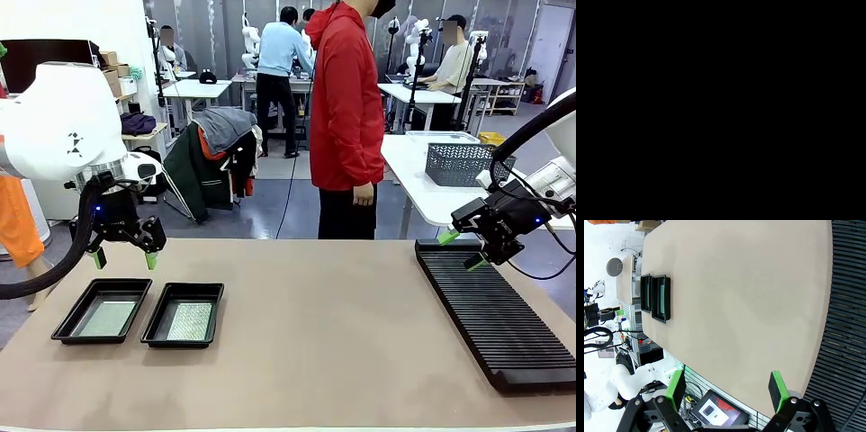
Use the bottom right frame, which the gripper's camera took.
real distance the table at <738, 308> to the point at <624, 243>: 3474 millimetres.
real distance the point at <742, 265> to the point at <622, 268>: 2075 millimetres.
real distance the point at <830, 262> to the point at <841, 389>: 221 millimetres.
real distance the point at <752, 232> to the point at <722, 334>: 265 millimetres.
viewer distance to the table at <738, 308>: 368 millimetres.
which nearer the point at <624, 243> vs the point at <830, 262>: The point at <830, 262>.
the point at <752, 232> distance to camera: 299 millimetres.
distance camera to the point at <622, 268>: 1692 millimetres.
